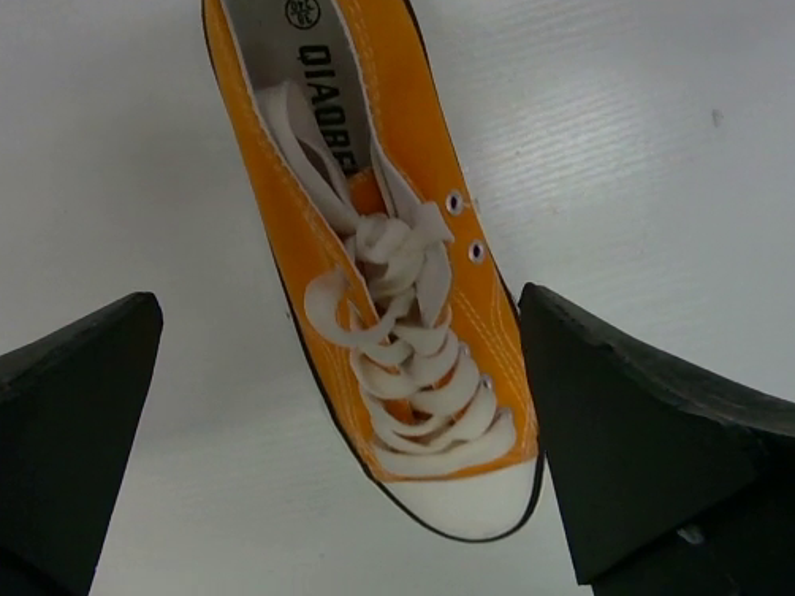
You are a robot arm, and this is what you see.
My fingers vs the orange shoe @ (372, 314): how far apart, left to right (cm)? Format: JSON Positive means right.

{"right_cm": 1}

